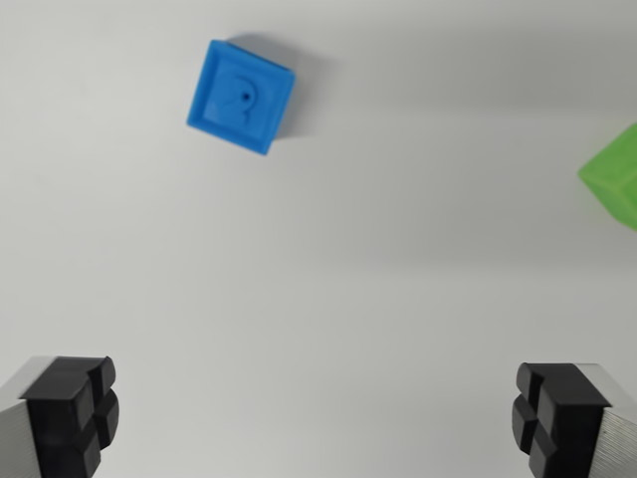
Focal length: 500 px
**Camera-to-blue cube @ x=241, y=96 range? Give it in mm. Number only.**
315

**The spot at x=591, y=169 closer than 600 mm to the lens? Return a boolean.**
True

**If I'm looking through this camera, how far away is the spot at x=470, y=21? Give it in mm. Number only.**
349

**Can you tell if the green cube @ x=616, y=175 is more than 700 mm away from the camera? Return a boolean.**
False

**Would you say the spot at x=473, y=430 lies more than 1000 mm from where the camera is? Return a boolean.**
False

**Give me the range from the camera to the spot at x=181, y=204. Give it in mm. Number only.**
387

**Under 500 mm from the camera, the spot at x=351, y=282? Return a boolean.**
True

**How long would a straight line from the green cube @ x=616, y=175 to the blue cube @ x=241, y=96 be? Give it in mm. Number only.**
258

